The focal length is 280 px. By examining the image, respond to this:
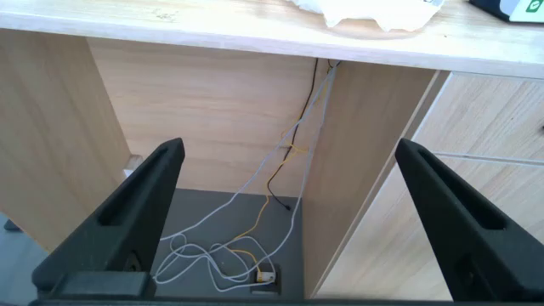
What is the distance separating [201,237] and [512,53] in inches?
42.96

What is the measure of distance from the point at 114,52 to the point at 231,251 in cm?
80.3

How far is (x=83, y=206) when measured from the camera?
88.8cm

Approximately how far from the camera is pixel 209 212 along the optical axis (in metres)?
1.225

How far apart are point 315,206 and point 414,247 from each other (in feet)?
1.300

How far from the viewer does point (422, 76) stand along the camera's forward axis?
1.220 feet

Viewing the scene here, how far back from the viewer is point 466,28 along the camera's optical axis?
14.76 inches

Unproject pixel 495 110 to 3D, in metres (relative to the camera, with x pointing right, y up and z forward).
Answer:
(0.274, 0.058, 0.345)

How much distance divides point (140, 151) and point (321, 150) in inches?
28.72

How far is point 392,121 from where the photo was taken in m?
0.452

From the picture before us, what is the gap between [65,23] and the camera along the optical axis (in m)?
0.284

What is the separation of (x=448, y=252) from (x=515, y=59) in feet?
1.090

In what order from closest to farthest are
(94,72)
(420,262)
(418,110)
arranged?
1. (418,110)
2. (420,262)
3. (94,72)

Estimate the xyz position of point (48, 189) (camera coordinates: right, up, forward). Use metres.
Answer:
(-0.577, -0.084, 0.743)

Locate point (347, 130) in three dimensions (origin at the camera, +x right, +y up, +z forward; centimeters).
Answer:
(18.6, 6.6, 69.4)

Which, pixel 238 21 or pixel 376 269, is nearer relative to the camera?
pixel 238 21

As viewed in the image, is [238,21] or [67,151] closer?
[238,21]

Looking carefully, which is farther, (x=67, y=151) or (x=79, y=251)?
(x=67, y=151)

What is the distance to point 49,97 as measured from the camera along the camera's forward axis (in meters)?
0.726

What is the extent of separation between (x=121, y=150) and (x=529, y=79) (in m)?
1.143

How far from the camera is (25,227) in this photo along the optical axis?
2.247 feet

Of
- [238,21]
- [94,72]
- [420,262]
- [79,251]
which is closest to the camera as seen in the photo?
[79,251]

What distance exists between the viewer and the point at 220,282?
1054mm
